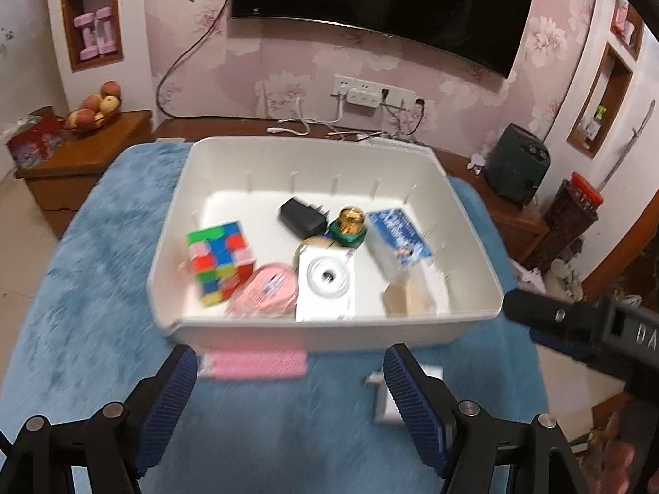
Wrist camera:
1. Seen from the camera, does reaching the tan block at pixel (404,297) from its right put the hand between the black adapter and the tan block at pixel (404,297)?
no
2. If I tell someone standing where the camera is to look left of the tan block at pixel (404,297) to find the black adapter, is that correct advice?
yes
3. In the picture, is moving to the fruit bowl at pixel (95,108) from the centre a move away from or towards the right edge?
away from
